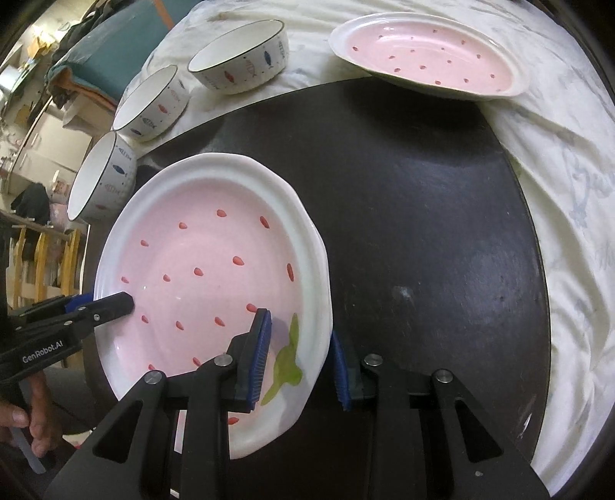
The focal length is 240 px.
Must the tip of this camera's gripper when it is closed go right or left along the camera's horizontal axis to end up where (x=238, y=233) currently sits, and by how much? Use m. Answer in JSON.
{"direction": "left", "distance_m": 0.037}

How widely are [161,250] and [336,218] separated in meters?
0.131

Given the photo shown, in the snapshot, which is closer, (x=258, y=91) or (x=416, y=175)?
(x=416, y=175)

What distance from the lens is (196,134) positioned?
8.16 inches

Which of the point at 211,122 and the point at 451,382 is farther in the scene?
the point at 211,122

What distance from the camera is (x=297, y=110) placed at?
0.174 meters

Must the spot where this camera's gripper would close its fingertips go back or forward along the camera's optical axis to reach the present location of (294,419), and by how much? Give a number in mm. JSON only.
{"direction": "back", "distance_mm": 42}

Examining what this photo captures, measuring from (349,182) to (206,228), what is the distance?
98 millimetres

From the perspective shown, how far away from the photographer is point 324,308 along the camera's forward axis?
0.317 feet

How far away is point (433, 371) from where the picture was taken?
105mm

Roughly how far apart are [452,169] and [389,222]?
0.062 metres

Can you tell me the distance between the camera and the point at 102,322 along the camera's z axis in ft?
0.416

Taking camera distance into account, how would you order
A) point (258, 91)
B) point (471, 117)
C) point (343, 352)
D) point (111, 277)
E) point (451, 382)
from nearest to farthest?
point (451, 382)
point (343, 352)
point (471, 117)
point (111, 277)
point (258, 91)

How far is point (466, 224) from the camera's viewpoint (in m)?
0.116

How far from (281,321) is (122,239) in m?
0.148

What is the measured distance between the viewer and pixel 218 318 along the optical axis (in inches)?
5.37

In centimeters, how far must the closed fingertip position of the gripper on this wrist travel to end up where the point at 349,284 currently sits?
3.5

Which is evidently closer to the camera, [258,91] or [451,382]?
[451,382]

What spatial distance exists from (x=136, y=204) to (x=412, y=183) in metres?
0.200

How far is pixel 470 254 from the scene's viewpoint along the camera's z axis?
112 millimetres

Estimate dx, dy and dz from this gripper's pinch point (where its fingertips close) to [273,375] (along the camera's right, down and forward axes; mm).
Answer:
(-14, 25, -19)

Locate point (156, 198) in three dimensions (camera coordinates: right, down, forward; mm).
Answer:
(-106, -43, 152)

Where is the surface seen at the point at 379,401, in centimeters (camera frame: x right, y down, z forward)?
(2.4, 4.3, 5.7)

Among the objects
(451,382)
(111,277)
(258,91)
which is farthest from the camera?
(258,91)

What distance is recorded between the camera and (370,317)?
0.406 feet

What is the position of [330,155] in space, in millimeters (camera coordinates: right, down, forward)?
(23, -70, 154)

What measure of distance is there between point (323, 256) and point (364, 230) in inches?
1.80
